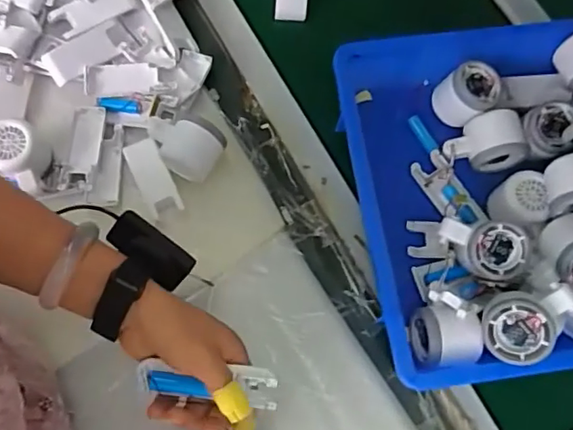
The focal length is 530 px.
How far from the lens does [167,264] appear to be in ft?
1.331

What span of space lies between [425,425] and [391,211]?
0.746ft

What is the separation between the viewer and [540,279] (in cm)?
54.3

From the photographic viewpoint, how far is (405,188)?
2.014ft

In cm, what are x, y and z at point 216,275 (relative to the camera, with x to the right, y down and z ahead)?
(-7.5, 6.5, 56.2)

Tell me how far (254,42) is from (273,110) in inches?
3.64

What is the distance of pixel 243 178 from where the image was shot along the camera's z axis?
1.988 feet

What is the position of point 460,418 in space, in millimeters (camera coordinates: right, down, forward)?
(175, 206, 544)

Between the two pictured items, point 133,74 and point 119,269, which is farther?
point 133,74

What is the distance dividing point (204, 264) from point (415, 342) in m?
0.231

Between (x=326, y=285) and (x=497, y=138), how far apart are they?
247 mm

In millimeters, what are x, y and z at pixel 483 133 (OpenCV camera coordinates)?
(215, -88, 615)

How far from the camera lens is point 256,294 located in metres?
0.561

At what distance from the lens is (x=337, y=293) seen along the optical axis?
576 mm

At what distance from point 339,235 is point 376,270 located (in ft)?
0.181

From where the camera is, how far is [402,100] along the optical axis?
2.130ft

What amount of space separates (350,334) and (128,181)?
0.294m

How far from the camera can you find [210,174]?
60.1 cm

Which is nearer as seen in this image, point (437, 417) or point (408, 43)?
point (437, 417)

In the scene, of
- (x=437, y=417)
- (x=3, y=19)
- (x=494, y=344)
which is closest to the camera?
(x=494, y=344)

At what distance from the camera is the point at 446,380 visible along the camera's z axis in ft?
1.611

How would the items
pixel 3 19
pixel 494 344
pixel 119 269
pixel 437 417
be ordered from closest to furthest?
1. pixel 119 269
2. pixel 494 344
3. pixel 437 417
4. pixel 3 19
